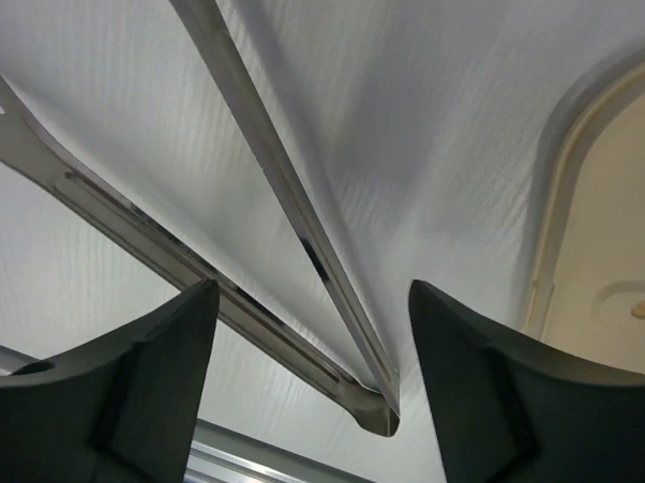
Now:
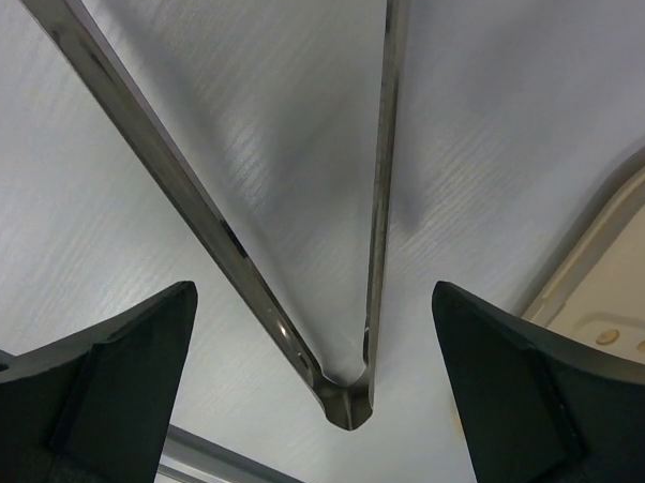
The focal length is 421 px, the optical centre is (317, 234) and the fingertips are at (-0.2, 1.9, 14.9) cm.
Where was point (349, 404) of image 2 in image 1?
[389, 412]
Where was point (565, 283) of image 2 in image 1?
[546, 261]
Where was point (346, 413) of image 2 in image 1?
[386, 421]
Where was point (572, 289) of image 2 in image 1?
[553, 267]
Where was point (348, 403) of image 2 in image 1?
[388, 411]
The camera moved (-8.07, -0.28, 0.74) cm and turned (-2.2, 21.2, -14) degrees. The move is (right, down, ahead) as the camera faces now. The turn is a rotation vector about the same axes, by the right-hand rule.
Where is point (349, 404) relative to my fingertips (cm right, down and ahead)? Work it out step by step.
Match in image 1: (389, 412)
Lens distortion: small
With the camera's turn undone = (389, 412) rotated by (2.2, -21.2, 14) degrees = (189, 390)
Shift in x = 189 - 349 = -160 px
Pixels from centre = 189 - 317 = -128 px
Depth = (focal length × move right - pixels from centre × move ahead) / shift = (421 × (-8.07) - (-128) × 0.74) / (-160) = (-3397.47 - (-94.72)) / (-160) = -3302.75 / (-160) = 20.6 cm
Right of the camera = (x - centre x) × depth / focal length = (349 - 317) × 20.6 / 421 = 1.6 cm
Down from the camera = (y - centre y) × depth / focal length = (404 - 234) × 20.6 / 421 = 8.3 cm
From the fingertips = (right, down, depth) - fingertips = (1.6, 8.3, 20.6) - (-0.2, 1.9, 14.9) = (1.8, 6.4, 5.7) cm
Between the fingers? no
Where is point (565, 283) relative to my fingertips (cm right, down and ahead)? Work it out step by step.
Match in image 1: (546, 261)
Lens distortion: small
With the camera's turn undone = (546, 261) rotated by (2.2, -21.2, 14) degrees = (363, 273)
Shift in x = 363 - 565 = -202 px
Pixels from centre = 363 - 317 = 46 px
Depth = (focal length × move right - pixels from centre × move ahead) / shift = (421 × (-8.07) - 46 × 0.74) / (-202) = (-3397.47 - 34.04) / (-202) = -3431.51 / (-202) = 17.0 cm
Right of the camera = (x - centre x) × depth / focal length = (565 - 317) × 17.0 / 421 = 10.0 cm
Down from the camera = (y - centre y) × depth / focal length = (283 - 234) × 17.0 / 421 = 2.0 cm
From the fingertips = (right, down, depth) - fingertips = (10.0, 2.0, 17.0) - (-0.2, 1.9, 14.9) = (10.2, 0.1, 2.1) cm
Between the fingers? no
